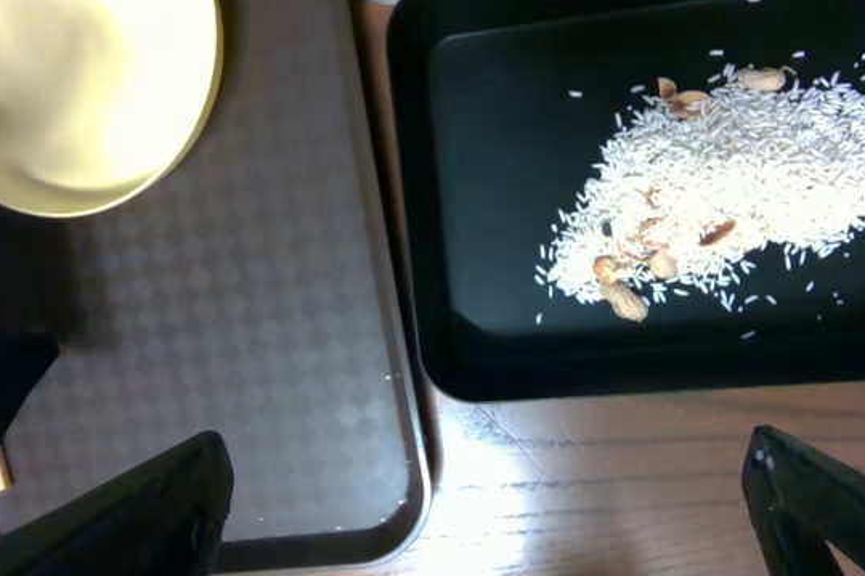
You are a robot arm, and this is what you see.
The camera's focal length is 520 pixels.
Which of the black tray at column 448, row 239 and the crumbs at column 753, row 175 sits nearer to my fingertips? -> The black tray
